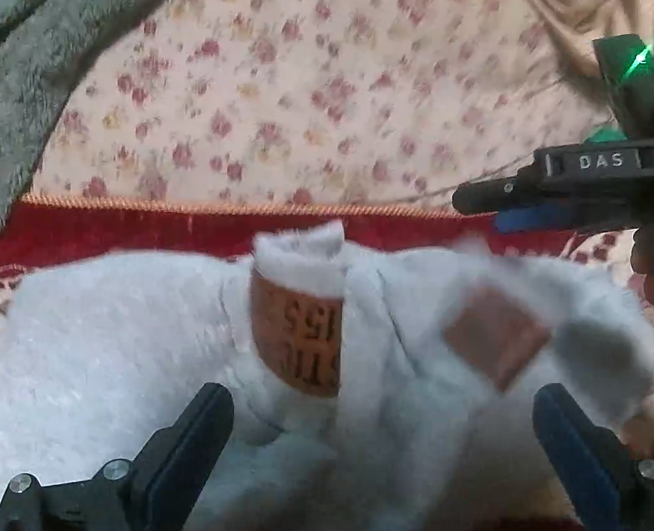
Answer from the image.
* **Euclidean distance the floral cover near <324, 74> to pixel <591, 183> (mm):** 425
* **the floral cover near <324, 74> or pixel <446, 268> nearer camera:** pixel <446, 268>
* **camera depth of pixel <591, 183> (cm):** 15.1
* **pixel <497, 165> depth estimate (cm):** 59.1
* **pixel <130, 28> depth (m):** 0.395
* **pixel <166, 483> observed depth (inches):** 2.9
